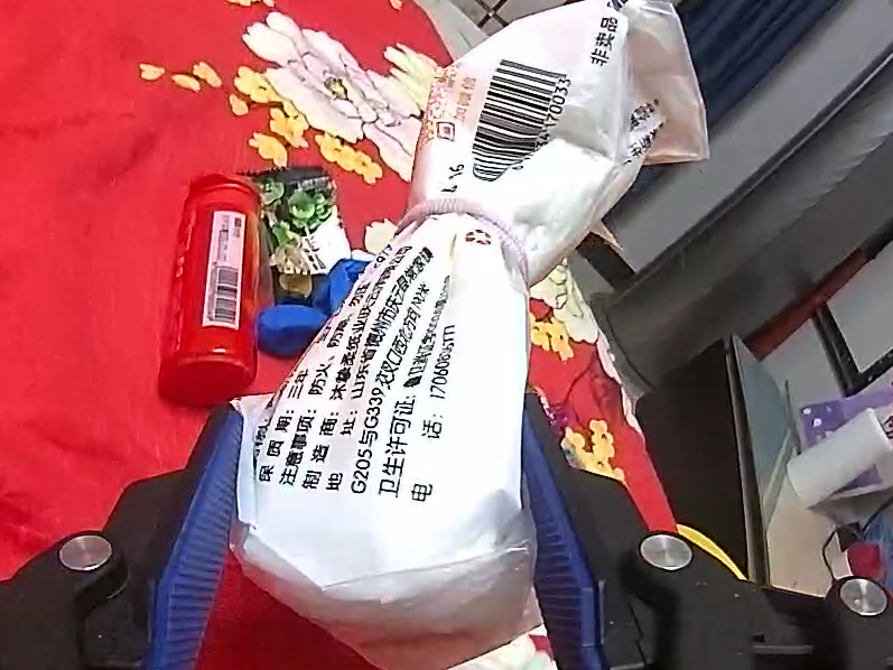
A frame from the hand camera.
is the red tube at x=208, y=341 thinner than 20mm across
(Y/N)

N

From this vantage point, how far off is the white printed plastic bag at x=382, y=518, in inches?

3.8in from the camera.

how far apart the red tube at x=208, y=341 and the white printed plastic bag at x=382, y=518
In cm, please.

It's about 13.3cm.

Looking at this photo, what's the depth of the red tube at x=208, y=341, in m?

About 0.219m.

